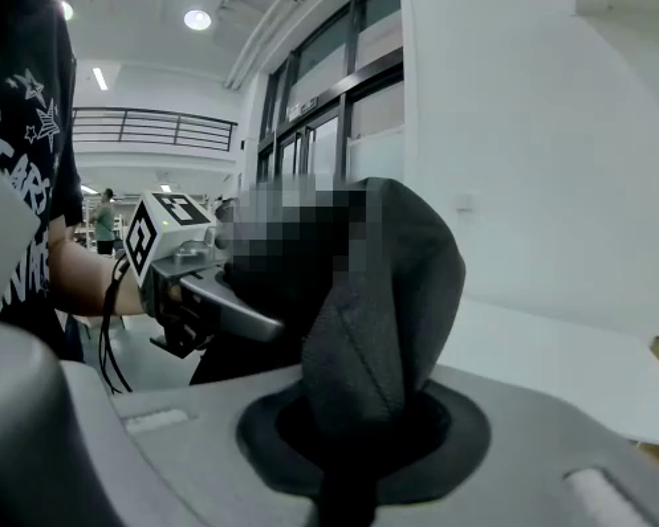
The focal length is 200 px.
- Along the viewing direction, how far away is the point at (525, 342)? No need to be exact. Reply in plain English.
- 0.5 m.
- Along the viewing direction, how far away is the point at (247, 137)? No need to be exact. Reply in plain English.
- 3.4 m.
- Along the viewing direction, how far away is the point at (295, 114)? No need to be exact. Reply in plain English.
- 2.4 m.
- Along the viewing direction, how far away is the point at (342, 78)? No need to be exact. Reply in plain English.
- 1.8 m.
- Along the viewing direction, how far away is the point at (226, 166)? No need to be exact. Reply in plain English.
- 4.2 m.
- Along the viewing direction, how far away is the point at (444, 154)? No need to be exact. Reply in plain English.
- 0.9 m.
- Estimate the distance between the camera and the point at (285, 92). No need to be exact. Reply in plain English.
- 2.8 m.
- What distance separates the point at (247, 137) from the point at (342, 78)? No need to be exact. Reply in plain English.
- My estimate is 2.4 m.
